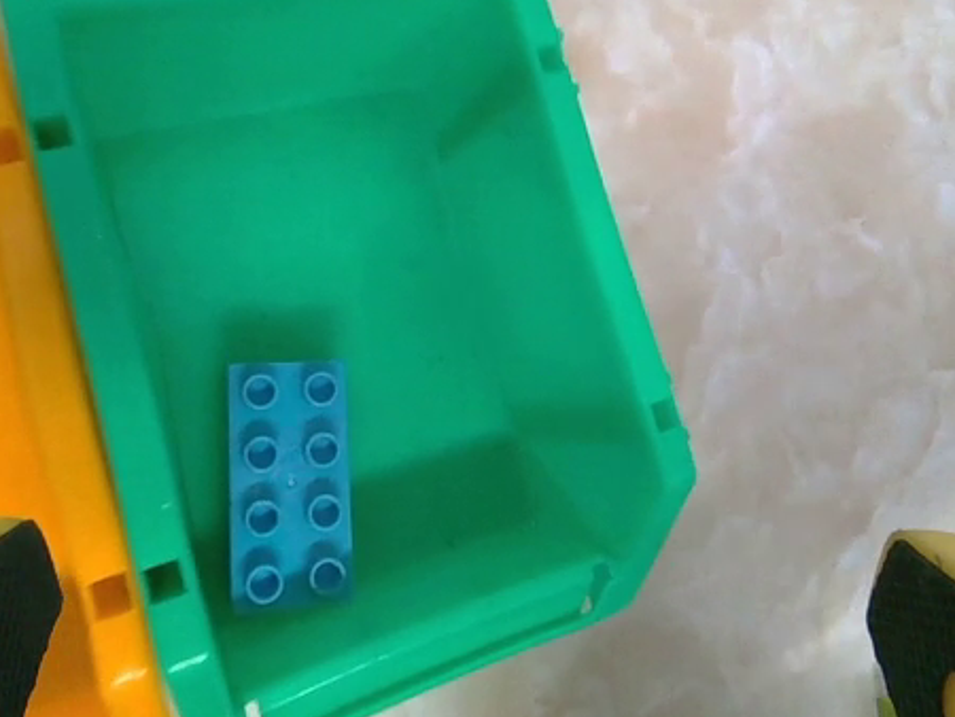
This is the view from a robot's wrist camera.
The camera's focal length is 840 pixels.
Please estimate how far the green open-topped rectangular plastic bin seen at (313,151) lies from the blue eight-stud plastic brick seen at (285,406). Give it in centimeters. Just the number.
8.2
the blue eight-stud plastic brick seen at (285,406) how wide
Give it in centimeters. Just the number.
3.0
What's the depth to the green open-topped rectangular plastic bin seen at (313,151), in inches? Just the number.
10.2
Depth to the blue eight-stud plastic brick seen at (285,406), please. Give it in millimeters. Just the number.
220
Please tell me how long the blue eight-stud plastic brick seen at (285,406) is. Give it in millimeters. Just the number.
62
